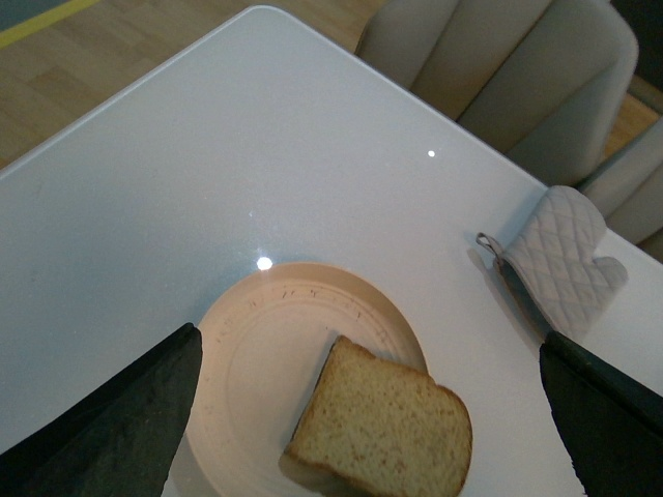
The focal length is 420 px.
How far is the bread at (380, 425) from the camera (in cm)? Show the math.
Actual size ≈ 13.5 cm
Edge pixels: (313, 395), (468, 466)
Apparent size = sqrt((468 - 313)^2 + (466 - 395)^2) = 170 px
Depth = focal length * actual size / apparent size = 420 * 13.5 / 170 = 33.4 cm
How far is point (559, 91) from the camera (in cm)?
69.6
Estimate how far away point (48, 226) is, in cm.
37.0
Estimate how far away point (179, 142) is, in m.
0.463
